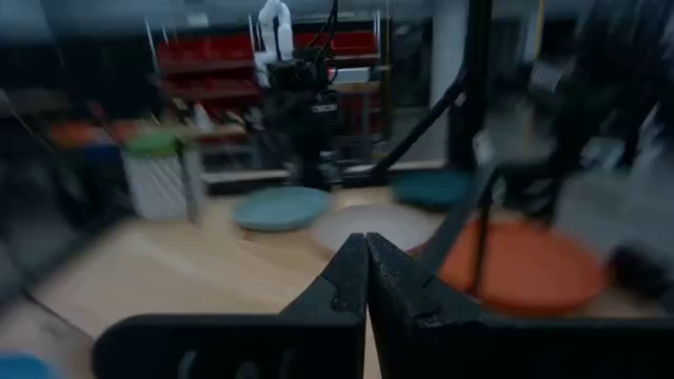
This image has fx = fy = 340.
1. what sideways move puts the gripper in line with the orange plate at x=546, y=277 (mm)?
239 mm to the right to line up with the orange plate at x=546, y=277.
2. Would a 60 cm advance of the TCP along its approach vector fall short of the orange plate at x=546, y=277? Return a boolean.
False
